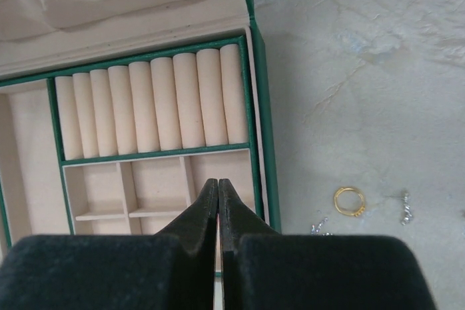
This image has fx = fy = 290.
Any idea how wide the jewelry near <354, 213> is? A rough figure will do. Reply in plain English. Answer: roughly 2 cm
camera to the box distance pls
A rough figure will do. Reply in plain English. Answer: It's 23 cm away.
